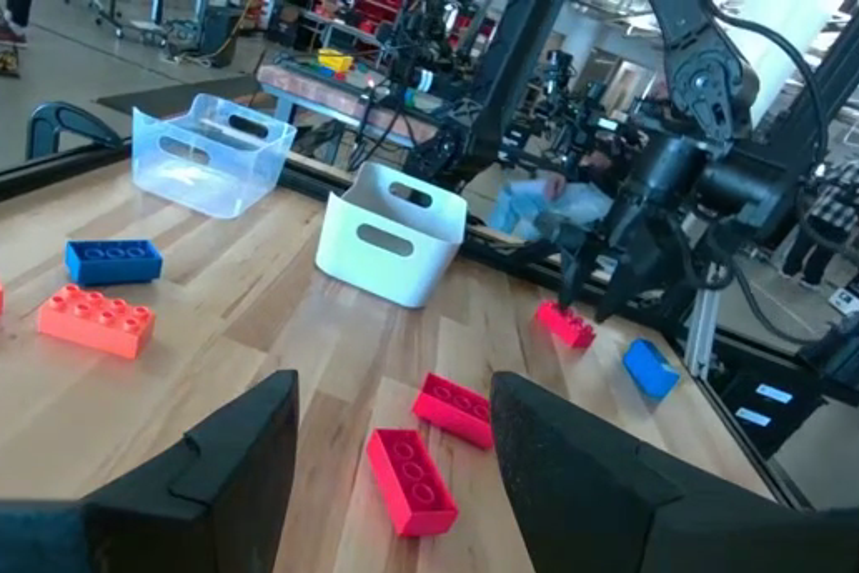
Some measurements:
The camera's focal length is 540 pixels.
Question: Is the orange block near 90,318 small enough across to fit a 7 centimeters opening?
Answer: yes

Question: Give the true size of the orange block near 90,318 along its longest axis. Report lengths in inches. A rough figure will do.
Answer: I'd say 3 inches.

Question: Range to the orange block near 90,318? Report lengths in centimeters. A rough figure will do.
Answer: The depth is 34 centimeters.

